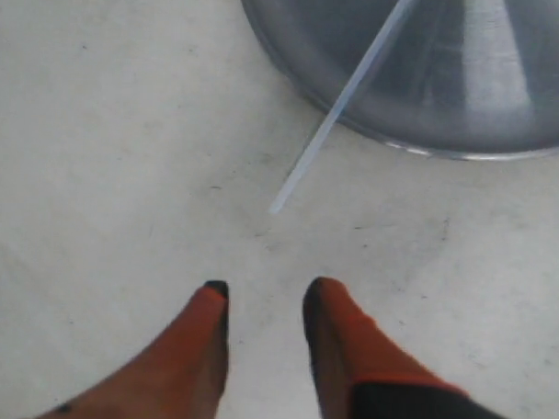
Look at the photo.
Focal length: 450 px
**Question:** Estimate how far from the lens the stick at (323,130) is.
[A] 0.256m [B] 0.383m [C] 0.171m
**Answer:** A

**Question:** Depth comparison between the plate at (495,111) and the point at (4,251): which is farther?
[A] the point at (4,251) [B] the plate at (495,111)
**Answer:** A

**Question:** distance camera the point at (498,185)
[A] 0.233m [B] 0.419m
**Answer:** A

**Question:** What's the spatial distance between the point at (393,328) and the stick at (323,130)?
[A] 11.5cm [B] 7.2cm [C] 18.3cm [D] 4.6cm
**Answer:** A

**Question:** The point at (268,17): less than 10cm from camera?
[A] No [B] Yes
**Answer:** A

